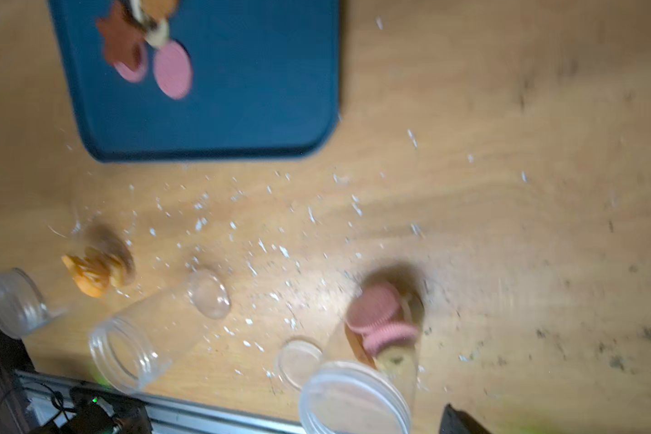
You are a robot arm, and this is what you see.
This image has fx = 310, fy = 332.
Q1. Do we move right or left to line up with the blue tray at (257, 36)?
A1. left

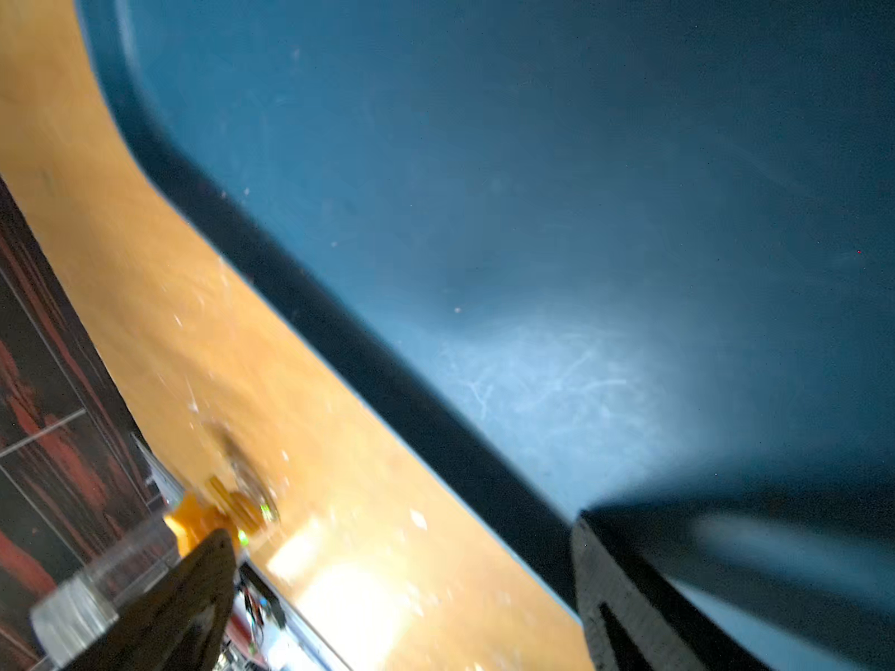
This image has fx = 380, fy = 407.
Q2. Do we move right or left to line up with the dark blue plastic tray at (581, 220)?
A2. right

